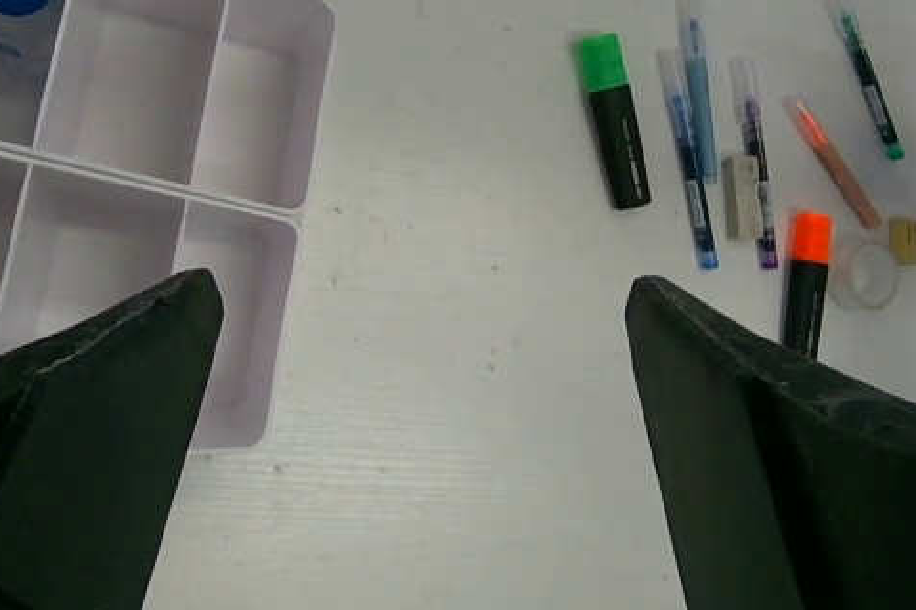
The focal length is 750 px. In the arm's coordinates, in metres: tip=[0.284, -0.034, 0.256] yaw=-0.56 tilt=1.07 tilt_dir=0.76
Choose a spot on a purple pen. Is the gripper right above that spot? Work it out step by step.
Purple pen: at (742, 73)
Spot straight below the gripper: (236, 299)
Offset right in the image ≈ 0.324 m
Offset up in the image ≈ 0.153 m
Image right, in the arm's axes = (cos(yaw), sin(yaw)) = (cos(-0.56), sin(-0.56)) = (0.847, -0.531)
Image up, in the arm's axes = (-sin(yaw), cos(yaw)) = (0.531, 0.847)
Move = offset right · image right + offset up · image up = 0.324 · (0.847, -0.531) + 0.153 · (0.531, 0.847) = (0.356, -0.042) m
Goal = tip + move = (0.284, -0.034) + (0.356, -0.042) = (0.640, -0.076) m
Distance to move = √(0.356² + (-0.042)²) = 0.358 m
Lined up (within 0.02 m)? 0.358 ≥ 0.02, so no
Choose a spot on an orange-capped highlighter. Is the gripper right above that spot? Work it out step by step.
Orange-capped highlighter: at (811, 228)
Spot straight below the gripper: (236, 299)
Offset right in the image ≈ 0.370 m
Offset up in the image ≈ 0.049 m
Image right, in the arm's axes = (cos(yaw), sin(yaw)) = (cos(-0.56), sin(-0.56)) = (0.847, -0.531)
Image up, in the arm's axes = (-sin(yaw), cos(yaw)) = (0.531, 0.847)
Move = offset right · image right + offset up · image up = 0.370 · (0.847, -0.531) + 0.049 · (0.531, 0.847) = (0.339, -0.155) m
Goal = tip + move = (0.284, -0.034) + (0.339, -0.155) = (0.623, -0.189) m
Distance to move = √(0.339² + (-0.155)²) = 0.373 m
Lined up (within 0.02 m)? 0.373 ≥ 0.02, so no
